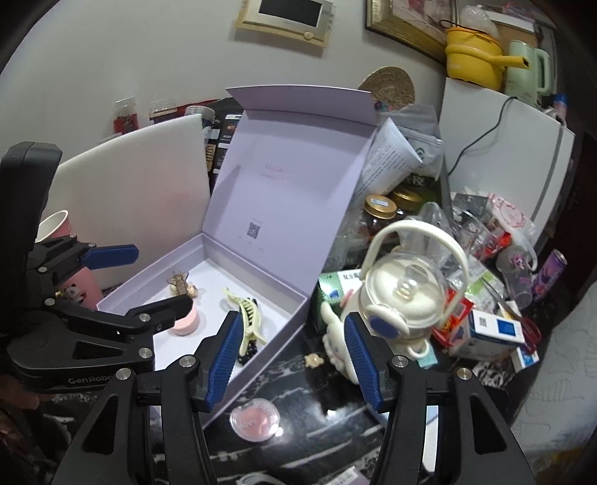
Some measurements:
How far away does pixel (394, 329) sit from the point where this was shot? A rough figure will do. Tell me briefly. Answer: It's roughly 154mm from the lens.
Pixel (198, 207) — depth? A rough figure will do. Tell me briefly. Answer: 350mm or so.
How far into the scene is pixel (156, 340), counting from the camera? A rough figure will do. Tell me briefly. Answer: Looks like 271mm.
In this picture, how far from the camera is pixel (216, 363)? A rough figure will do. Tell me briefly. Answer: It's roughly 78mm from the lens.
Pixel (258, 271) is it farther from camera than pixel (467, 110)? Answer: nope
